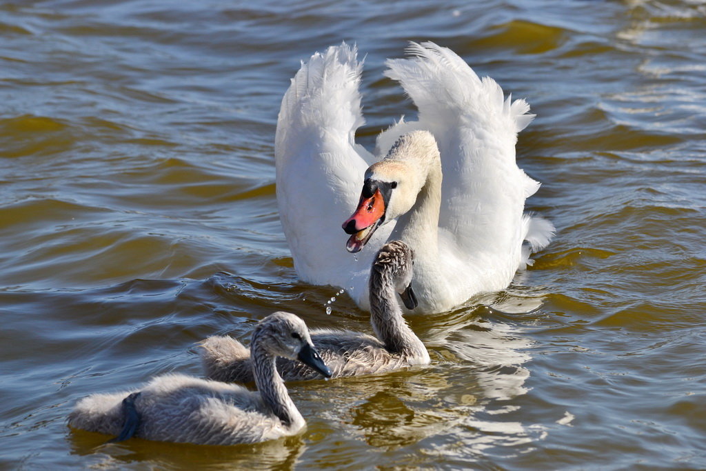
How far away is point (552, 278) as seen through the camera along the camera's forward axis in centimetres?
1534

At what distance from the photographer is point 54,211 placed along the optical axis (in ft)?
59.1

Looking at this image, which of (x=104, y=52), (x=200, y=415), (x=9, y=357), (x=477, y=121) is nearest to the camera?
(x=200, y=415)

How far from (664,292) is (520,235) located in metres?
1.82

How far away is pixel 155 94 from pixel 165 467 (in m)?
16.0

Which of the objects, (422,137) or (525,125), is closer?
(422,137)

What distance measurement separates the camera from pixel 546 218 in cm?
1809

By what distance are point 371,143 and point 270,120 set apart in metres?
2.28

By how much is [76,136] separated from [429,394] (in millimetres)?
11349

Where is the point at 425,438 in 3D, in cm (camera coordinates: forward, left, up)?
(1021, -36, -101)

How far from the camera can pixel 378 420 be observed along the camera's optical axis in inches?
420

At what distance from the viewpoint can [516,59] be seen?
2705 cm

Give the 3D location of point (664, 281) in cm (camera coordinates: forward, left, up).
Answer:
(1472, -224, -33)

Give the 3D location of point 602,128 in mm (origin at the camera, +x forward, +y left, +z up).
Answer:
(21891, -2672, 1143)

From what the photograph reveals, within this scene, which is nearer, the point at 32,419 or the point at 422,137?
the point at 32,419

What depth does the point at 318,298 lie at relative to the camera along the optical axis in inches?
569

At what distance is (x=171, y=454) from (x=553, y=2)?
23.1 metres

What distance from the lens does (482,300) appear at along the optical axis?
47.0 ft

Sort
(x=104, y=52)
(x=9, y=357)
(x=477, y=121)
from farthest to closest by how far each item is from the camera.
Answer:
(x=104, y=52)
(x=477, y=121)
(x=9, y=357)

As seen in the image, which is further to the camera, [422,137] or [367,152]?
[367,152]

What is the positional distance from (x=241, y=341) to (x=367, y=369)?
4.64 ft

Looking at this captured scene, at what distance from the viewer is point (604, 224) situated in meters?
17.0

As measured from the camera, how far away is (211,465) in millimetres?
9742
